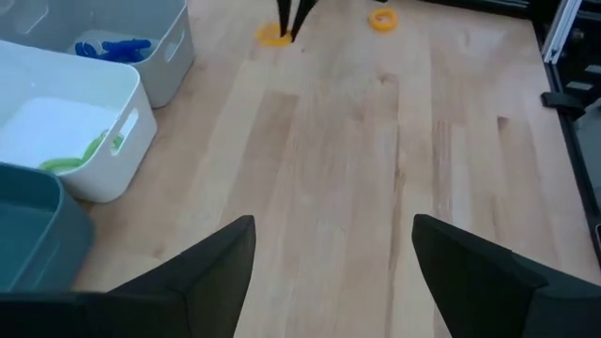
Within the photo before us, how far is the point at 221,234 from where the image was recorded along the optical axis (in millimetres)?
89

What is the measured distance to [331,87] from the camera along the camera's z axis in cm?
43.2

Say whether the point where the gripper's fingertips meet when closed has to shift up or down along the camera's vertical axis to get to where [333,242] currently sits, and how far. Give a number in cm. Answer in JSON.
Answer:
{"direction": "down", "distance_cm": 5.6}

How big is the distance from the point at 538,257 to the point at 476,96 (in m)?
0.23

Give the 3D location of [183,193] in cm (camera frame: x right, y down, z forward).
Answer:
(-13.4, 2.4, 34.1)

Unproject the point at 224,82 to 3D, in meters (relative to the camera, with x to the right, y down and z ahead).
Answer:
(-0.109, -0.126, 0.425)

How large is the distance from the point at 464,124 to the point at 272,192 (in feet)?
0.91

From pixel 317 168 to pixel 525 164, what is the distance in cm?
26.9

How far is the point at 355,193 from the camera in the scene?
0.35 metres

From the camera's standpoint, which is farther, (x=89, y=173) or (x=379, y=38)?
(x=379, y=38)

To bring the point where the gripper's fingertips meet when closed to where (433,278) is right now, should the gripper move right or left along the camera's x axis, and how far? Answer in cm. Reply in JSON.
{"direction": "right", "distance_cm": 2.9}

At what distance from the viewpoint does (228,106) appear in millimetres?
405

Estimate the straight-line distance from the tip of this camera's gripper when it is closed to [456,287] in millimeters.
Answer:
44

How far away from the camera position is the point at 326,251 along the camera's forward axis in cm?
32.0

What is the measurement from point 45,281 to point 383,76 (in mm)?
451

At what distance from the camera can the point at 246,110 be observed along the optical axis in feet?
1.32

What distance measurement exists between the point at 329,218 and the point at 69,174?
0.25 meters

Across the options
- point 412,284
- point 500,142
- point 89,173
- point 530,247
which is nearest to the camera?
point 89,173

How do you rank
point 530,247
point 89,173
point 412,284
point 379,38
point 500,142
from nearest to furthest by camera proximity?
point 89,173, point 412,284, point 530,247, point 500,142, point 379,38

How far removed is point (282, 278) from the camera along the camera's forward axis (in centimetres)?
30.4

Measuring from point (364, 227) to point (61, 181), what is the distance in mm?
293

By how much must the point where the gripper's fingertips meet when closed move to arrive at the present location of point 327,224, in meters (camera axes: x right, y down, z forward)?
(0.017, 0.039, 0.224)

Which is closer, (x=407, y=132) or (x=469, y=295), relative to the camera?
(x=469, y=295)

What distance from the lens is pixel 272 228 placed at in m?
0.33

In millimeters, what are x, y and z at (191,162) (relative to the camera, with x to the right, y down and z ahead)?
(-133, -11, 361)

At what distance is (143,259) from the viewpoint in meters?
0.30

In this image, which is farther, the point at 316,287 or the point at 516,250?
the point at 516,250
